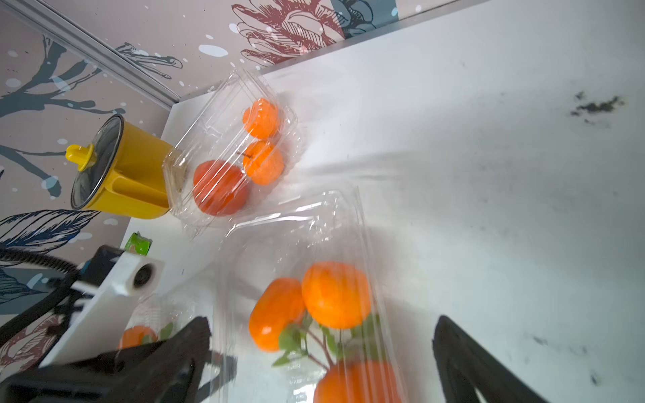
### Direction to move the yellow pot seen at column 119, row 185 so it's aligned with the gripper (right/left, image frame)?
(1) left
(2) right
2

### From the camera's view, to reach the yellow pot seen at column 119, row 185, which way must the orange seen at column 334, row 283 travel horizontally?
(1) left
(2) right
1

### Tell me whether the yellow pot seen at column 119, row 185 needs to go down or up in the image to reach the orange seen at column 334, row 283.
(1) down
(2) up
1

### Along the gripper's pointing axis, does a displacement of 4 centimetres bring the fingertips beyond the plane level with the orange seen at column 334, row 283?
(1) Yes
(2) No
2

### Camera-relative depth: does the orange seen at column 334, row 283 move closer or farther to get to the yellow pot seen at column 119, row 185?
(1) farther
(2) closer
1

